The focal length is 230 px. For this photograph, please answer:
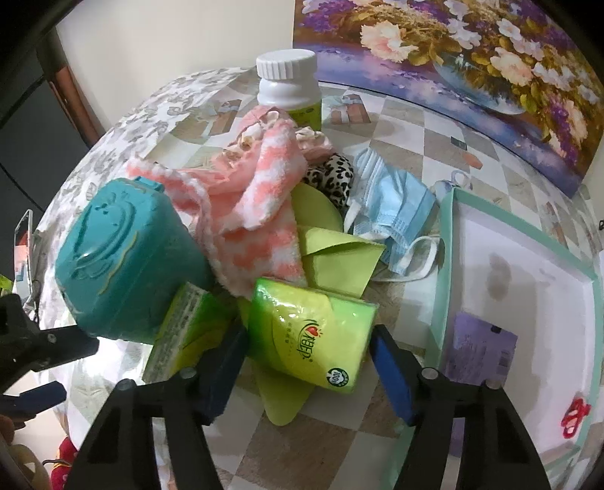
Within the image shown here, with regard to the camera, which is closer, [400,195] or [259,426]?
[259,426]

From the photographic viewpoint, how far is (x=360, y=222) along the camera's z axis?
0.15 meters

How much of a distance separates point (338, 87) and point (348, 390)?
1.283ft

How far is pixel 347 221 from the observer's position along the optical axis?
14.7cm

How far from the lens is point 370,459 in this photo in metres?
0.11

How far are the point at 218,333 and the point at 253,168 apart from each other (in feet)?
0.36

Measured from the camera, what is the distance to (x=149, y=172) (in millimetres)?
127

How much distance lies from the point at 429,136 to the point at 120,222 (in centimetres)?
31.5

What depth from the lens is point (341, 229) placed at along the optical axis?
149mm

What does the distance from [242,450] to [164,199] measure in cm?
15.7

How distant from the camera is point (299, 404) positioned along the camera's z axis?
120 mm

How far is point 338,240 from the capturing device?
0.12 meters

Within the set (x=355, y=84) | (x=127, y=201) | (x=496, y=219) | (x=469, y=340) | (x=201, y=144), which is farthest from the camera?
(x=355, y=84)

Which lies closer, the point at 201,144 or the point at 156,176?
the point at 156,176

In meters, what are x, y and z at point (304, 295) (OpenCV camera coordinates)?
(0.000, 0.014, 0.106)

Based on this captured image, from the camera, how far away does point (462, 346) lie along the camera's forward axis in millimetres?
116

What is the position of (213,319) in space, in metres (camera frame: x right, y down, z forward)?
(-0.050, 0.029, 0.116)
